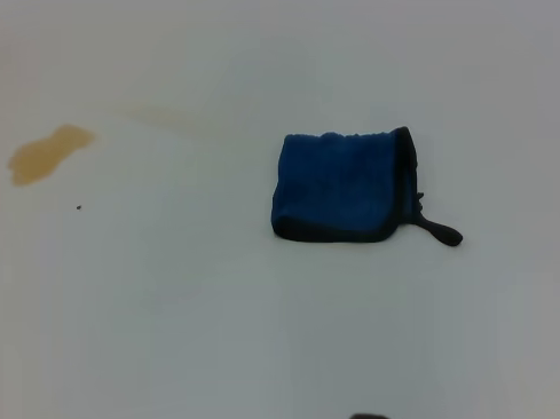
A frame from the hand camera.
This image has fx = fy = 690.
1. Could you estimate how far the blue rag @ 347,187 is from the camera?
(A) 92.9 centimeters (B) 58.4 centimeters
B
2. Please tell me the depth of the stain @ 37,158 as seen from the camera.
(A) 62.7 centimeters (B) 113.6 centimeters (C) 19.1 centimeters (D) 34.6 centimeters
A
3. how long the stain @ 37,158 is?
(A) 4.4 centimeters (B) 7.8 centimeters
B
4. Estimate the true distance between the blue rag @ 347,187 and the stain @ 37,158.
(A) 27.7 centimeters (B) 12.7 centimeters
A
